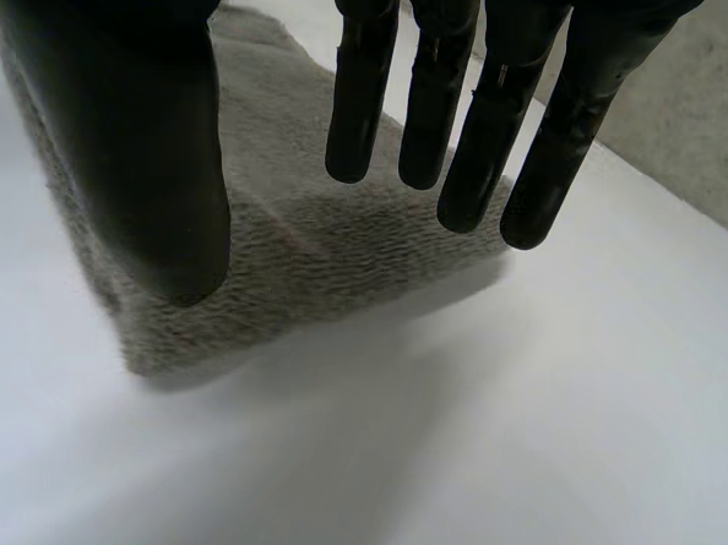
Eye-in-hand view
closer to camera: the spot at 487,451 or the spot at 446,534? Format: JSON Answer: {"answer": "spot at 446,534"}
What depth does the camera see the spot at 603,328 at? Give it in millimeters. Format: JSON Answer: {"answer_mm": 348}
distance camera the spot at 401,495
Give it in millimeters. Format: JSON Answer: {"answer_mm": 226}
